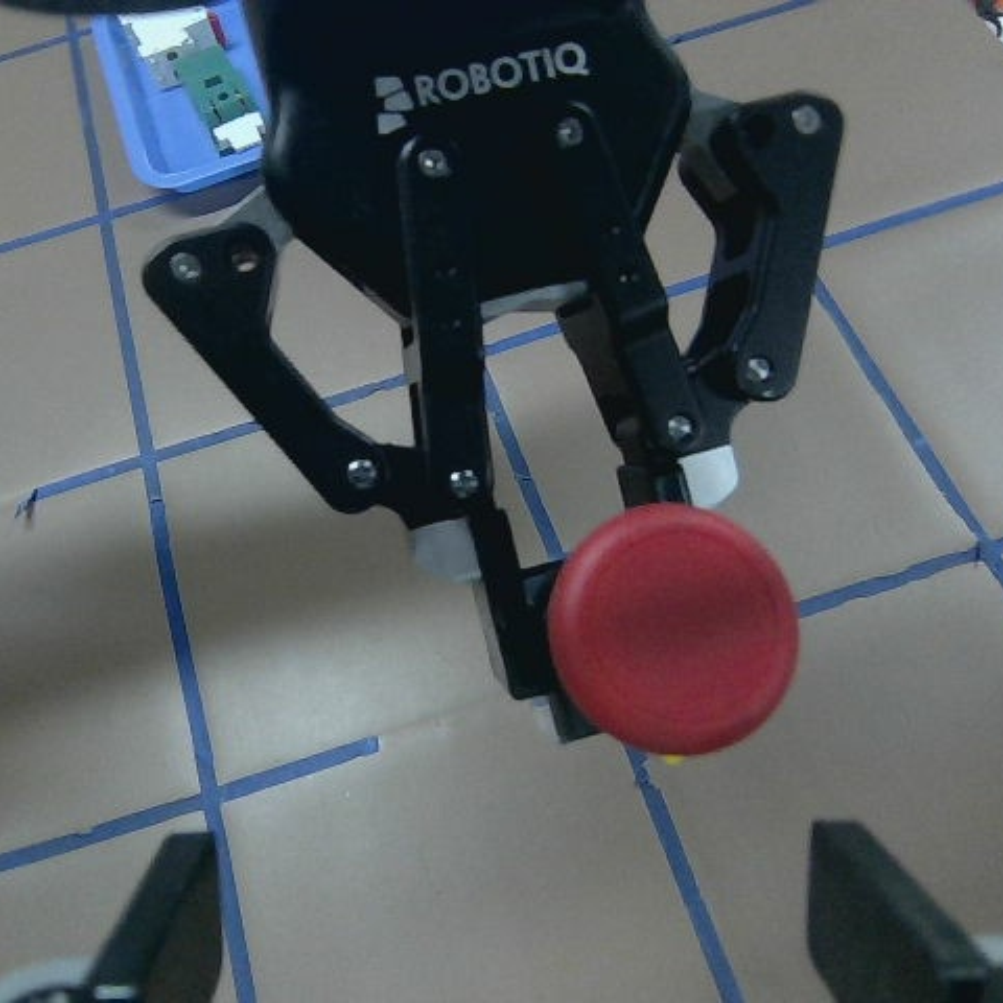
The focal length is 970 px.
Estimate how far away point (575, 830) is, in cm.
53.0
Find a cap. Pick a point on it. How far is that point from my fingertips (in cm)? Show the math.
Where the fingertips would meet: at (508, 851), depth: about 16.0 cm
Cap: at (675, 632), depth: about 15.6 cm
Ahead = object depth - fingertip depth = 15.6 - 16.0 = -0.4 cm
Right of the fingertips: about 2.7 cm
Down from the fingertips: about -3.7 cm
Total distance = sqrt(ahead^2 + right^2 + down^2) = sqrt((-0.4)^2 + 2.7^2 + (-3.7)^2) = 4.6 cm
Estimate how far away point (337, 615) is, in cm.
60.4
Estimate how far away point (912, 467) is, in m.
0.60
